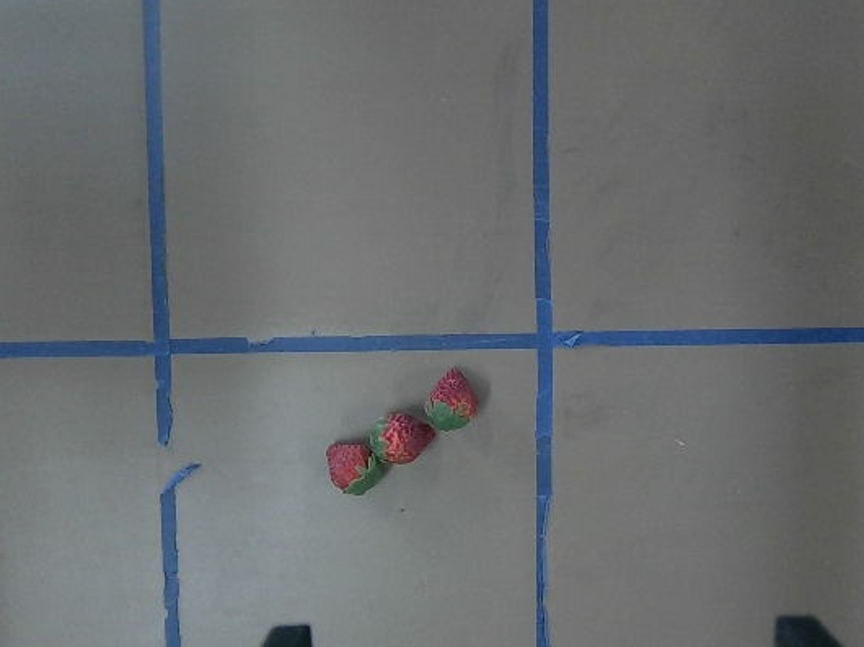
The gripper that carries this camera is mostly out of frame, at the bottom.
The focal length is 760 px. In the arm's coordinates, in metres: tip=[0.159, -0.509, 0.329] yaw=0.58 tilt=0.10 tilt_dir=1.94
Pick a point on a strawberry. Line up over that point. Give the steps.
Strawberry: at (452, 404)
Where the gripper would land: (496, 452)
Gap right in the image ~ -0.028 m
Gap up in the image ~ 0.033 m
Image right, in the arm's axes = (cos(yaw), sin(yaw)) = (cos(0.58), sin(0.58)) = (0.836, 0.548)
Image up, in the arm's axes = (-sin(yaw), cos(yaw)) = (-0.548, 0.836)
Move = gap right * image right + gap up * image up = -0.028 * (0.836, 0.548) + 0.033 * (-0.548, 0.836) = (-0.041, 0.012) m
Goal = tip + move = (0.159, -0.509) + (-0.041, 0.012) = (0.118, -0.497) m
Distance to move = sqrt((-0.041)**2 + 0.012**2) = 0.043 m
Lined up already (within 0.02 m)? 0.043 >= 0.02, so no
